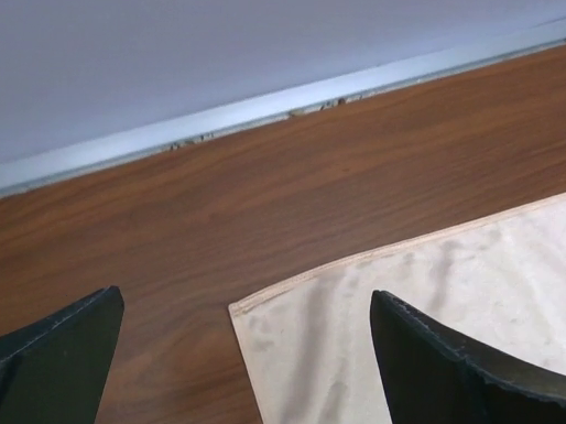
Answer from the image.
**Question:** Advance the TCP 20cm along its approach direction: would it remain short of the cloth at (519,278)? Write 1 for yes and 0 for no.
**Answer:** 0

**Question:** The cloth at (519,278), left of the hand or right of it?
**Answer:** right

